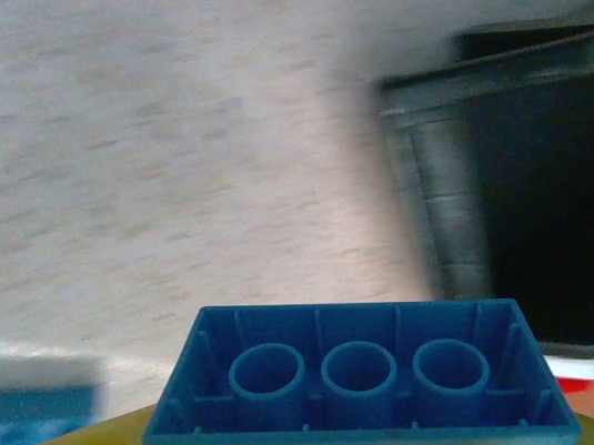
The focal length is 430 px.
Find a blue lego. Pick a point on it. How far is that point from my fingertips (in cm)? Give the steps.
Where the fingertips would meet: at (361, 424), depth ≈ 9.3 cm
Blue lego: at (363, 405), depth ≈ 7.3 cm
Forward = object depth - fingertip depth = 7.3 - 9.3 = -2.0 cm
Right of the fingertips ≈ 0.0 cm
Down from the fingertips ≈ -1.1 cm
Straight-line distance = sqrt(forward^2 + right^2 + down^2) = sqrt((-2.0)^2 + 0.0^2 + (-1.1)^2) = 2.3 cm
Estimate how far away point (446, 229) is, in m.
0.166
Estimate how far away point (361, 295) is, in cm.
20.8
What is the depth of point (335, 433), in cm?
6.7
